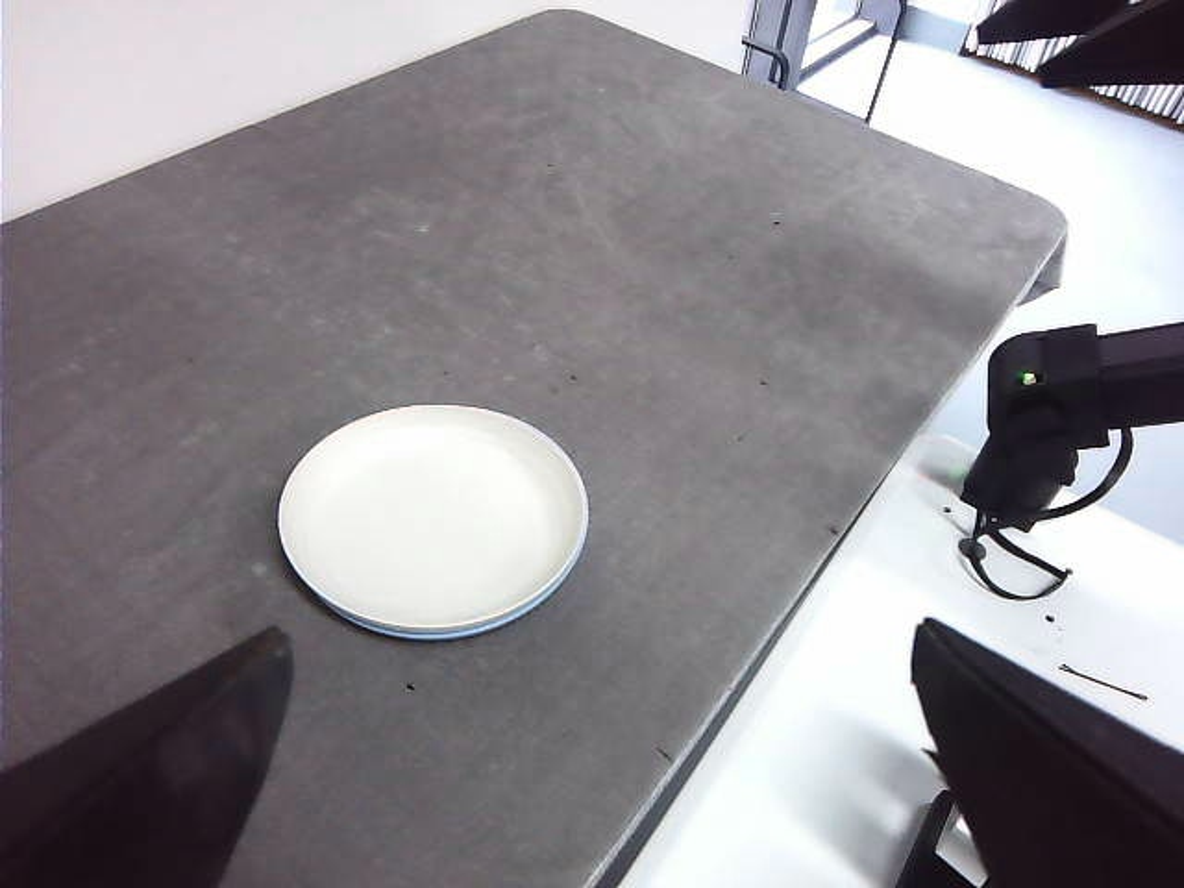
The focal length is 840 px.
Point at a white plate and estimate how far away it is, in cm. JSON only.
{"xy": [433, 518], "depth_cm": 59.5}
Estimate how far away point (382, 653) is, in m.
0.53
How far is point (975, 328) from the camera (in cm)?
80.9
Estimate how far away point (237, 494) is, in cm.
59.8
